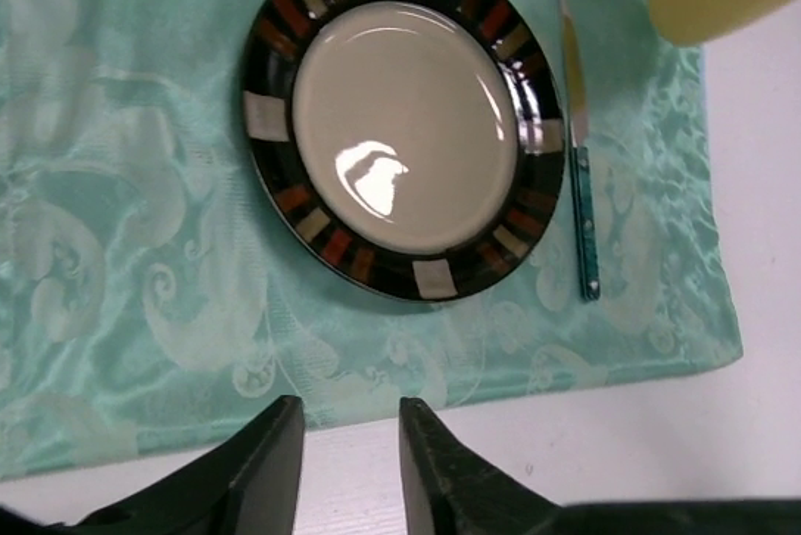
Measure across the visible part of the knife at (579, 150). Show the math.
True size ≈ 21.4 cm
Opposite edges: (570, 14), (590, 301)
Size in the image = √((590 − 570)² + (301 − 14)²) = 288 px
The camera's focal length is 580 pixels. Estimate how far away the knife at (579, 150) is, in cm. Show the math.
Distance = focal length × true size ÷ size in the image = 580 × 21.4 ÷ 288 = 43.1 cm
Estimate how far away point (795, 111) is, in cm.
53.6
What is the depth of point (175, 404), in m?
0.31
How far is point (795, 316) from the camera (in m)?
0.53
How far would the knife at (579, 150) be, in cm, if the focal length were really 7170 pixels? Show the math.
Distance = focal length × true size ÷ size in the image = 7170 × 21.4 ÷ 288 = 532.8 cm
